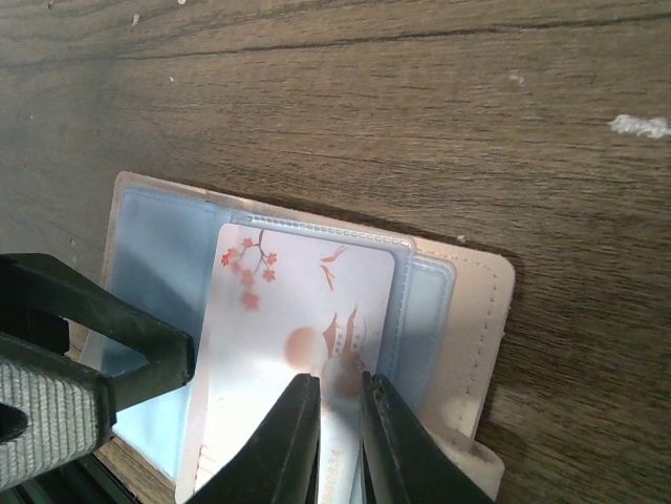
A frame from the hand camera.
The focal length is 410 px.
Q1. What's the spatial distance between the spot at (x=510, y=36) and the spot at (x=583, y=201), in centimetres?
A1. 4.0 cm

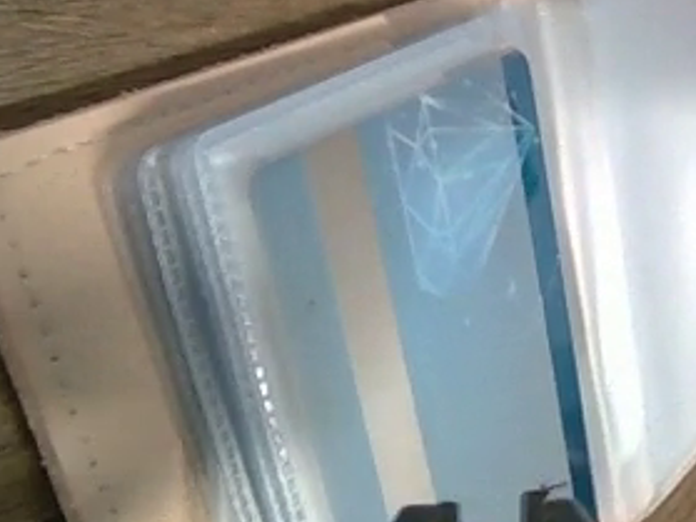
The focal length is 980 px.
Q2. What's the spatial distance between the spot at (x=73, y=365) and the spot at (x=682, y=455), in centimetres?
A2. 13.0 cm

